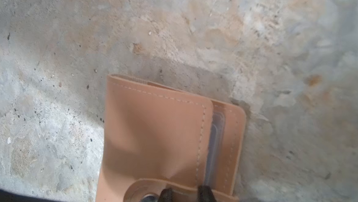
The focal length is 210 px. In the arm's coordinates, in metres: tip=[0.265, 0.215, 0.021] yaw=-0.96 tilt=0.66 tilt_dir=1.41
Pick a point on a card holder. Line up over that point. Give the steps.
Card holder: at (156, 133)
Spot straight below the gripper: (191, 193)
Gap right in the image: about -0.023 m
Gap up in the image: about 0.022 m
Image right, in the arm's axes = (cos(yaw), sin(yaw)) = (cos(-0.96), sin(-0.96)) = (0.574, -0.819)
Image up, in the arm's axes = (-sin(yaw), cos(yaw)) = (0.819, 0.574)
Move = gap right * image right + gap up * image up = -0.023 * (0.574, -0.819) + 0.022 * (0.819, 0.574) = (0.005, 0.031) m
Target = tip + move = (0.265, 0.215) + (0.005, 0.031) = (0.270, 0.246) m
Length of the move = sqrt(0.005^2 + 0.031^2) = 0.031 m
Lined up to begin with (within 0.02 m)? 0.031 >= 0.02, so no
